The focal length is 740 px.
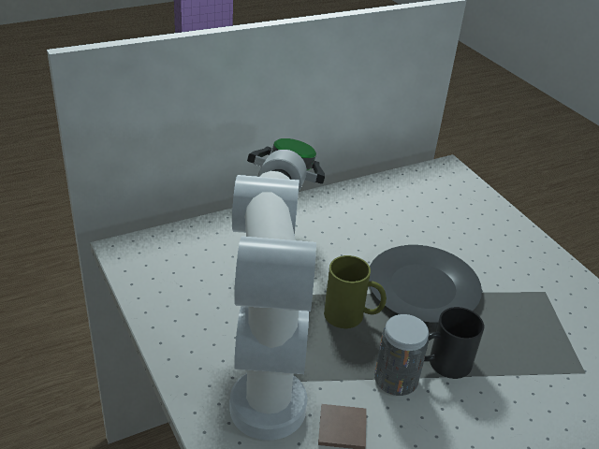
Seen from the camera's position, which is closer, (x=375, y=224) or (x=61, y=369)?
(x=375, y=224)

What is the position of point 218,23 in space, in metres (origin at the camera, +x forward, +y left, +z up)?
(2.463, 0.267, 0.663)

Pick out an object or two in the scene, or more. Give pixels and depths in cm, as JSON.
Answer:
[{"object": "jar", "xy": [401, 354], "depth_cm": 115.4}, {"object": "mug", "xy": [349, 295], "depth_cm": 128.4}, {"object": "tile", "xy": [343, 427], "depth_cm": 115.5}, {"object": "plate", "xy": [424, 281], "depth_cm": 144.4}]

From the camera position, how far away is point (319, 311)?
1.36m

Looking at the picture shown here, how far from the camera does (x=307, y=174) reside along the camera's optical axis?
1361 mm

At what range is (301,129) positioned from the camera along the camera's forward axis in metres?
1.67

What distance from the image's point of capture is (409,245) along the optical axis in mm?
1510

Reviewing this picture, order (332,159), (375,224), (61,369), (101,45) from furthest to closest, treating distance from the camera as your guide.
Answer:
(61,369) → (332,159) → (375,224) → (101,45)

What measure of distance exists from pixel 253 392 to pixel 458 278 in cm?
52.7

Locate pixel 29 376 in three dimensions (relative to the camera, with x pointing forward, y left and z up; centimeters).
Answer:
(215.3, 77.0, -43.4)

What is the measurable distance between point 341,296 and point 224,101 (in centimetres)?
50.2

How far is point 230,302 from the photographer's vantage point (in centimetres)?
137.1

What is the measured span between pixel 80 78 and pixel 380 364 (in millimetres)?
739

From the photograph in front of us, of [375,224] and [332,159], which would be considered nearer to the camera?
[375,224]

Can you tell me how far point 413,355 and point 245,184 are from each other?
376 mm

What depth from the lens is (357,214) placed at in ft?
5.28

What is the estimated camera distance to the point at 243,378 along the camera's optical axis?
1186 millimetres

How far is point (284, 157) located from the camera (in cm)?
130.7
